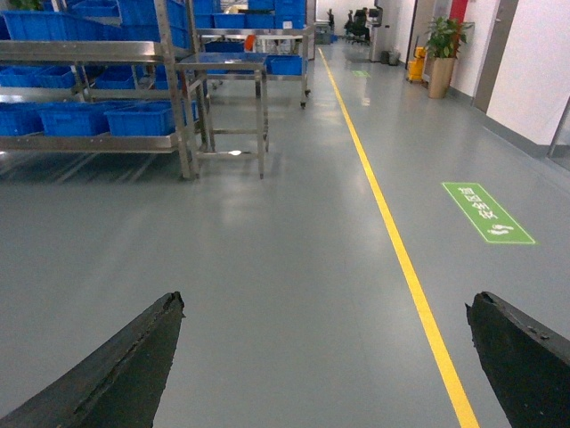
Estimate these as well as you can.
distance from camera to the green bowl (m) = not in the image
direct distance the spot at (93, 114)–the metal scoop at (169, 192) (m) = not in frame
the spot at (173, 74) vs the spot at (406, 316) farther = spot at (173, 74)
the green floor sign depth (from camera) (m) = 2.18
